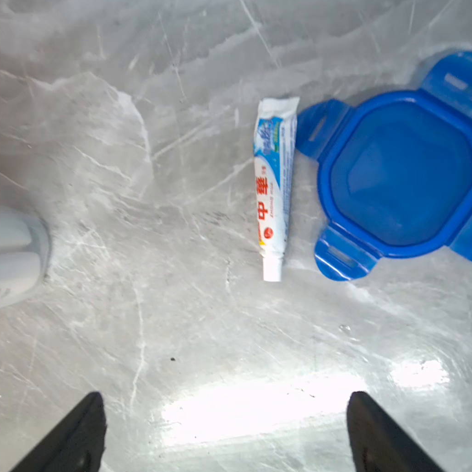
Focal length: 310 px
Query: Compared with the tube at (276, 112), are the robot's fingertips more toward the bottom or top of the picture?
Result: bottom
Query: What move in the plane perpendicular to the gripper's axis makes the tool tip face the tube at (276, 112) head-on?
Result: right: 1.2 in and up: 2.5 in
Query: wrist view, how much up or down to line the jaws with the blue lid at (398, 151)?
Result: up: 1.9 in
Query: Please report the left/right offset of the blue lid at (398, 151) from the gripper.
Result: right: 3.8 in
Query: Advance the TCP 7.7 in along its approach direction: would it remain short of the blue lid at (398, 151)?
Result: no
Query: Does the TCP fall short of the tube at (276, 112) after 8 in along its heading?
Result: no
